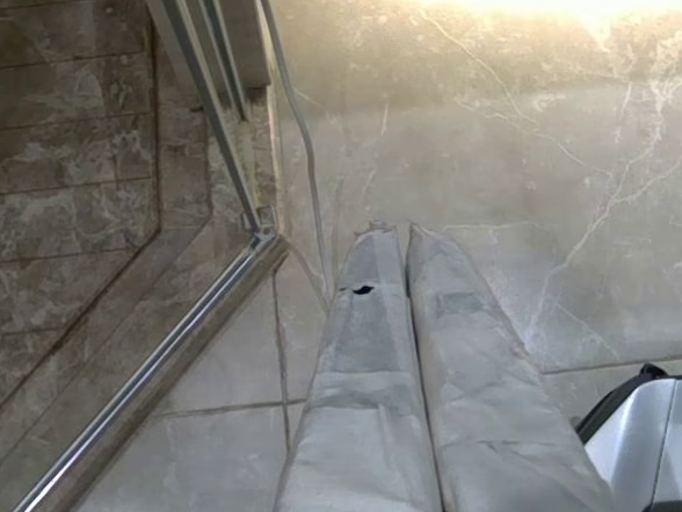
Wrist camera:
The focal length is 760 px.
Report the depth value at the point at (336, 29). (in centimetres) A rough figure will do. 91 centimetres
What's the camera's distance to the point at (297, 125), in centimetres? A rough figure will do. 87 centimetres
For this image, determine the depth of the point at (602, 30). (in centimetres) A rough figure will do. 91 centimetres
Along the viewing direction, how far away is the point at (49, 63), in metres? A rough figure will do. 0.89 metres
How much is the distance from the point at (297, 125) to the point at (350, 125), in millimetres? 61 millimetres
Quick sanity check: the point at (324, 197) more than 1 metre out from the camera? No
